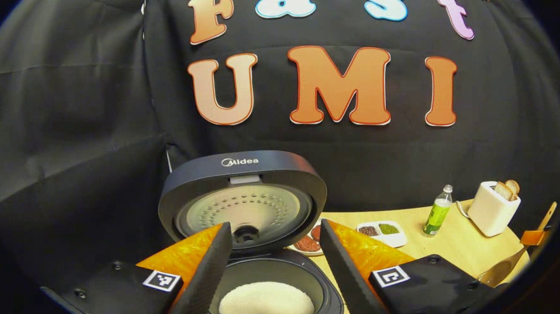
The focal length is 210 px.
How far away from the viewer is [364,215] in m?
0.697

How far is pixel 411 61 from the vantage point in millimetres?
519

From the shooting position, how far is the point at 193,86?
0.777m

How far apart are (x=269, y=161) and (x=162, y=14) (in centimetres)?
108.0

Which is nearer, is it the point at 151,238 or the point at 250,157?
the point at 250,157

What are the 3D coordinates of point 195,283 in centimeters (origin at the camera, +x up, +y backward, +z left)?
(-6.8, -7.1, 3.7)

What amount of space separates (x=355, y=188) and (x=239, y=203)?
0.573 meters

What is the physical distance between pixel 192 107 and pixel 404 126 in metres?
0.889

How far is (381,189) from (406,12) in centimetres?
76.9

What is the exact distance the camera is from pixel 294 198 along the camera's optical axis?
0.277 meters

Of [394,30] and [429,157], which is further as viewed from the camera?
[429,157]

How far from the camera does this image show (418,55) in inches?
19.88

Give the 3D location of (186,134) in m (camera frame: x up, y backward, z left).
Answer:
(0.121, -0.926, 0.463)

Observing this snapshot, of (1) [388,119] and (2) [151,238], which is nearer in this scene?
(1) [388,119]

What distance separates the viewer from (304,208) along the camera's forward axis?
297mm

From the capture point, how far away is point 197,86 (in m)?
0.766

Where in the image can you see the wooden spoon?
(497, 271)

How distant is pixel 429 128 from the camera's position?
23.06 inches
